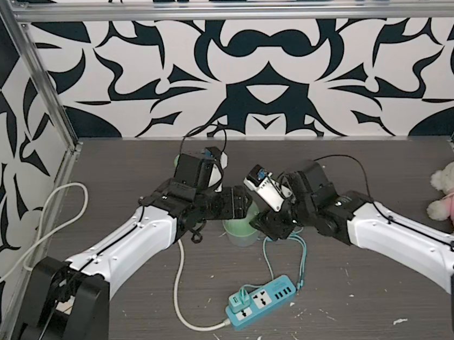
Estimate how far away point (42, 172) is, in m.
1.121
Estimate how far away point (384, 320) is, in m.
0.881
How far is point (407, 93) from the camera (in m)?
1.172
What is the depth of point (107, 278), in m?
0.484
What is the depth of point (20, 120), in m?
1.005
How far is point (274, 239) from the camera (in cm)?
81.6
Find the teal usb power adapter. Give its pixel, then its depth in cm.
(238, 301), 82.9 cm
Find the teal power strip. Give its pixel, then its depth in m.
(275, 294), 0.887 m
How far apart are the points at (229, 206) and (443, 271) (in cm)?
40.8
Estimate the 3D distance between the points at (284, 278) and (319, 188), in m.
0.308
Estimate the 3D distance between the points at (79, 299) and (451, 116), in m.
1.141
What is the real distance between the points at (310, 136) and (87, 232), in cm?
68.9
